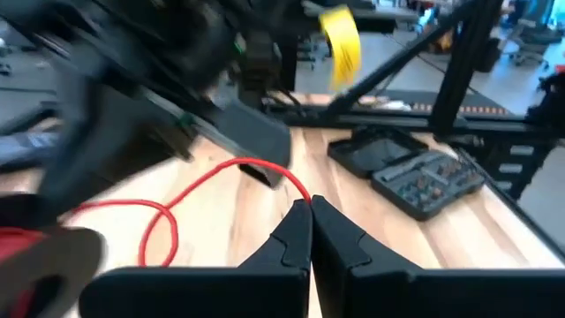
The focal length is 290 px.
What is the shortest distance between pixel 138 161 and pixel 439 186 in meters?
0.367

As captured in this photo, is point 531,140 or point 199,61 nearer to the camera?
point 199,61

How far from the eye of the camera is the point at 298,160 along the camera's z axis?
1.476 ft

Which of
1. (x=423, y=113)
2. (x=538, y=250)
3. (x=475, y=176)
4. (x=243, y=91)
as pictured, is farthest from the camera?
(x=423, y=113)

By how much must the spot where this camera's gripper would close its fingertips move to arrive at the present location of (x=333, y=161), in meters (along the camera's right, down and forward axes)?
(0.066, -0.020, 0.343)

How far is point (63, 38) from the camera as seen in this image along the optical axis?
0.160m

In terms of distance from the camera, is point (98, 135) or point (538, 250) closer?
point (98, 135)

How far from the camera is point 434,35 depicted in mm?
461

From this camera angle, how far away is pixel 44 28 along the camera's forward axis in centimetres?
15.6

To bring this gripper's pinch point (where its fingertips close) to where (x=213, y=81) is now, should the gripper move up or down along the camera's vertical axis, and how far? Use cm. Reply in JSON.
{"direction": "up", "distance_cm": 6.5}

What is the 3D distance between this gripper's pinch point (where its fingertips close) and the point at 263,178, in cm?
6.4

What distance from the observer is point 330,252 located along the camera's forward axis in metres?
0.073

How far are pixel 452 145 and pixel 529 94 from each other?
351.3 centimetres

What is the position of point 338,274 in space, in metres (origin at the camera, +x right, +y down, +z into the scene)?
(0.013, 0.027, 0.068)

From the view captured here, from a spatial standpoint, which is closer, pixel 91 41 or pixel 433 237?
pixel 91 41

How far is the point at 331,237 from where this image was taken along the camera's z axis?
2.87 inches

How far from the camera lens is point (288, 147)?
0.129 m

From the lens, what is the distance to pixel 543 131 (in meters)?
0.549

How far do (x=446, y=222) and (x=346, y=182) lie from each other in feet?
0.439

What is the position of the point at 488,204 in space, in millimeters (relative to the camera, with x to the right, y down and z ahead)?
(277, 58, 386)

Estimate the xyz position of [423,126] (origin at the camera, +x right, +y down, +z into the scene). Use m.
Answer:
(0.266, -0.068, 0.548)

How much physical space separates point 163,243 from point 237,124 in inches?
8.94

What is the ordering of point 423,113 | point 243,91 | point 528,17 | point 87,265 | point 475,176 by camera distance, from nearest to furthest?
point 87,265 < point 475,176 < point 243,91 < point 423,113 < point 528,17

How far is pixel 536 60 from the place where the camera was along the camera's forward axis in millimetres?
4424

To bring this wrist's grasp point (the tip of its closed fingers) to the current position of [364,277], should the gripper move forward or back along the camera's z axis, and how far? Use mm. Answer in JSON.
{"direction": "back", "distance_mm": 56}

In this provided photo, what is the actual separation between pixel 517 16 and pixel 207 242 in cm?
557.2

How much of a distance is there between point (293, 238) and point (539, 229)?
1.392ft
